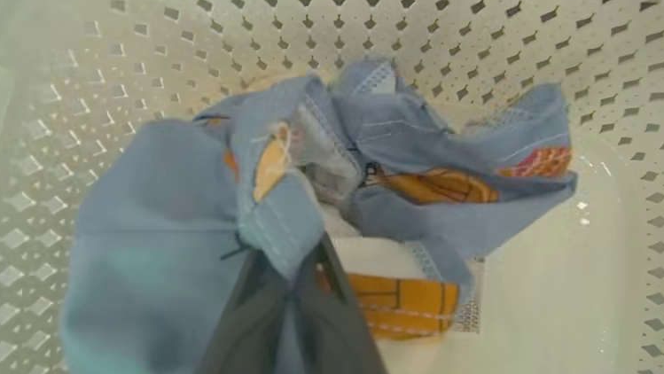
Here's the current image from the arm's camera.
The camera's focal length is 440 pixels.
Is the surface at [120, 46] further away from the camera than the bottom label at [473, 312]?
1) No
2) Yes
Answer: 1) No
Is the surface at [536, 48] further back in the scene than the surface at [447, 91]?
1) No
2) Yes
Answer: 1) No
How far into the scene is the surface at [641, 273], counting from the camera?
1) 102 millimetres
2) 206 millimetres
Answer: 2) 206 millimetres
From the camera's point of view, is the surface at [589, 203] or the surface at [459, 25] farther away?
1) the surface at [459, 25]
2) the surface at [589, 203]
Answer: 2) the surface at [589, 203]
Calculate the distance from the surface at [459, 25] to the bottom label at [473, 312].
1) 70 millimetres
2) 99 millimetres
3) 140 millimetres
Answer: 3) 140 millimetres
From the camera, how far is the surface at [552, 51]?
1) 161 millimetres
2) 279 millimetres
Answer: 1) 161 millimetres
